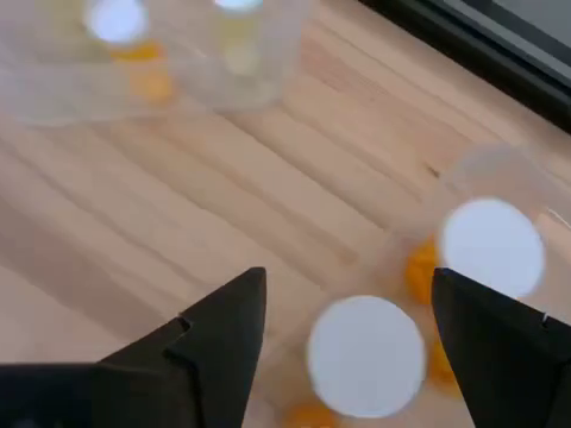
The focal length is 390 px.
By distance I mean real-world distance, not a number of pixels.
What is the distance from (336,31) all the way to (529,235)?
0.19 meters

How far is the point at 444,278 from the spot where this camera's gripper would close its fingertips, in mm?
24

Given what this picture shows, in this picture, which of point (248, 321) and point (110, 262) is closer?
point (248, 321)

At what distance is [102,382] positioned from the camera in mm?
39

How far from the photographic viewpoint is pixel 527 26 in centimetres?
25.7

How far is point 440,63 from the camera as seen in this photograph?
0.865 ft

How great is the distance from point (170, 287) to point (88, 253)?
0.05m

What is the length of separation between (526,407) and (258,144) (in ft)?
0.68

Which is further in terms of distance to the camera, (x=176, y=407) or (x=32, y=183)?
(x=32, y=183)

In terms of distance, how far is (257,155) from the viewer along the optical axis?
24.2 cm

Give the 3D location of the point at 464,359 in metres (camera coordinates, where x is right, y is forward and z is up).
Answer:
(0.041, 0.084, -0.033)

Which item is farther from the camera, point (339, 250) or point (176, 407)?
point (339, 250)

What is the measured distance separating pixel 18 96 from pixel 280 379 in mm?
221

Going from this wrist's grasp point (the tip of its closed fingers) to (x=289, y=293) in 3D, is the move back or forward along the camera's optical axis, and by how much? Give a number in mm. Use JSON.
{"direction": "forward", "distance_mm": 112}

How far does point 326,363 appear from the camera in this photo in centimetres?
12.3

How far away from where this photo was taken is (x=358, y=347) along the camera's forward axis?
0.403ft

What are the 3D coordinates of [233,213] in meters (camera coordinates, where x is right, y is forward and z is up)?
(-0.029, 0.229, 0.000)

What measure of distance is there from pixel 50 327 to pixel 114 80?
13.4cm

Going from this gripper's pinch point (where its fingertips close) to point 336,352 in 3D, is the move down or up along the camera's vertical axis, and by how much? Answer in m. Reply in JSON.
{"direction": "down", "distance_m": 0.025}

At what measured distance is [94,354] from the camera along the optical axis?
206 mm

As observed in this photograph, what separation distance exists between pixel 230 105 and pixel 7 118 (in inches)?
5.15

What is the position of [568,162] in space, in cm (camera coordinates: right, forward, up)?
(19.1, 24.3, 3.5)

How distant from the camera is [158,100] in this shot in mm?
250

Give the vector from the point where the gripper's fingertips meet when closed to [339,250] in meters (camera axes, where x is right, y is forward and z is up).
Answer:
(0.012, 0.119, -0.002)

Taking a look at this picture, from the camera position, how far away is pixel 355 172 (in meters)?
0.24

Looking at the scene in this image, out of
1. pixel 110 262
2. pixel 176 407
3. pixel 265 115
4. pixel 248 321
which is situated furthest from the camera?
pixel 265 115

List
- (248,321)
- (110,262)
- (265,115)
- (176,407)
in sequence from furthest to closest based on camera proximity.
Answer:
(265,115) → (110,262) → (248,321) → (176,407)
